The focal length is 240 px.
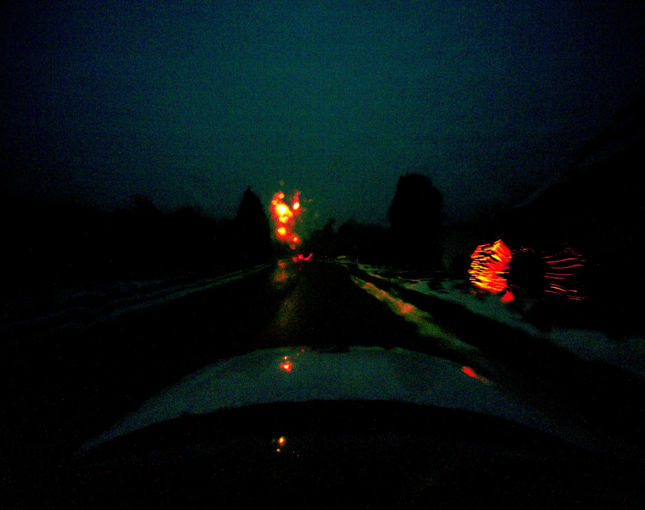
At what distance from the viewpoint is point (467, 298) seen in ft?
24.5

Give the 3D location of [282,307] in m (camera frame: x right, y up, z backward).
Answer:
(-1.33, -1.58, -7.18)

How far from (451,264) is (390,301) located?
35.7ft

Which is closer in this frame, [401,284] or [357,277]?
[401,284]

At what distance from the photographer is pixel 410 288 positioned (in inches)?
412

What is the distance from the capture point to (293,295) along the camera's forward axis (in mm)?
9246

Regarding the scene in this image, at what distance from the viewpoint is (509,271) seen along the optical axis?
8.22 meters

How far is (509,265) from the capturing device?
8.23 metres

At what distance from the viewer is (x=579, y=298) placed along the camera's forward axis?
24.5 feet

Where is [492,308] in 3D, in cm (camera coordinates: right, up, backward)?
(420, -137, -614)

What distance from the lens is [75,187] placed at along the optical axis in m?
8.39

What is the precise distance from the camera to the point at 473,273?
1067 centimetres

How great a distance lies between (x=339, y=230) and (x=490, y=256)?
50.8 m

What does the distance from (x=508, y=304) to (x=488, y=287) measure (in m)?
3.62

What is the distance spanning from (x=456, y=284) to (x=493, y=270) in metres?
1.65

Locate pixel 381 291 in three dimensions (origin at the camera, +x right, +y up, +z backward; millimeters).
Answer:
(2014, -1387, -8860)

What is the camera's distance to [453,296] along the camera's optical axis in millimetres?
7914

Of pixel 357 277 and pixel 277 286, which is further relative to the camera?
pixel 357 277

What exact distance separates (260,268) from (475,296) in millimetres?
20048

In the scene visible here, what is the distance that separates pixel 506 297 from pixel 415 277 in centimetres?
677
